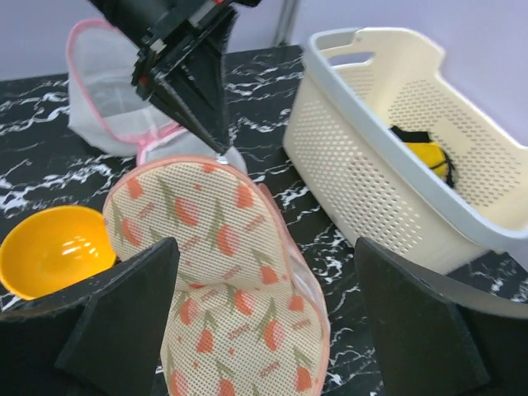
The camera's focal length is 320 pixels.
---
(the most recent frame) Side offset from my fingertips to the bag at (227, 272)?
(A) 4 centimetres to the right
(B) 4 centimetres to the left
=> (B)
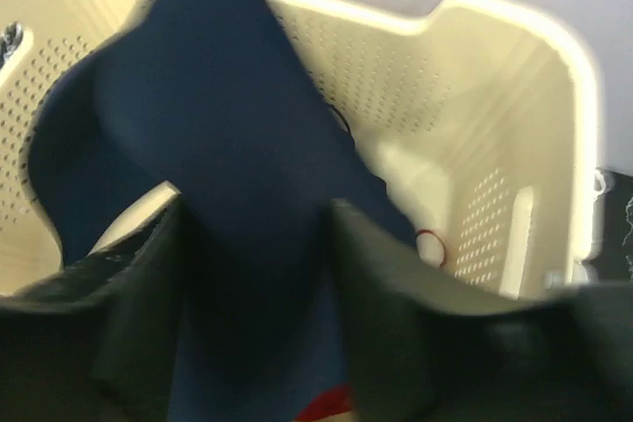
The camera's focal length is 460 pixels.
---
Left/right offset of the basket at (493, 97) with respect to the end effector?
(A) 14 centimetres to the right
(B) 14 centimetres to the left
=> (A)
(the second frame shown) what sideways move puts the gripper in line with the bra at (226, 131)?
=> 1 centimetre to the left
